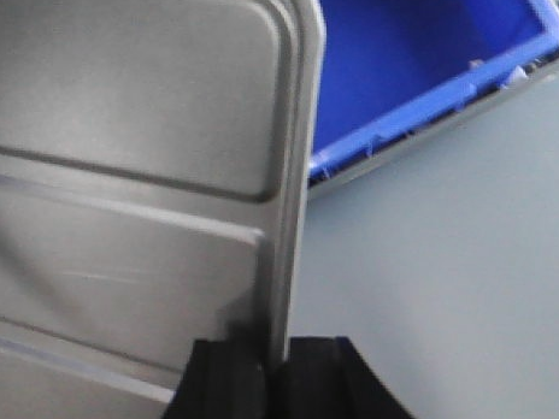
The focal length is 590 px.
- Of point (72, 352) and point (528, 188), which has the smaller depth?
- point (72, 352)
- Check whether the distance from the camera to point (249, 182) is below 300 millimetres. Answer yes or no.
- yes
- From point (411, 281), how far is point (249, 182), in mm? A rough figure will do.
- It comes to 874 millimetres.
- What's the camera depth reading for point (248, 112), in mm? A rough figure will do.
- It's roughly 113 millimetres from the lens.
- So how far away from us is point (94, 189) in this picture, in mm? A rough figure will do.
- Depth: 132 millimetres.
